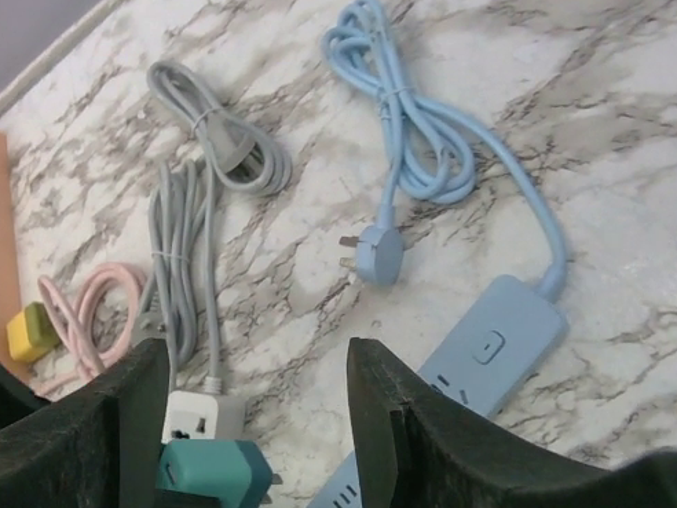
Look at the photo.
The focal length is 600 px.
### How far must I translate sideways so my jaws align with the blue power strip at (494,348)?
118 millimetres to the right

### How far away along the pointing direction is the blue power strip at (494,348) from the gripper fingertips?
90 millimetres

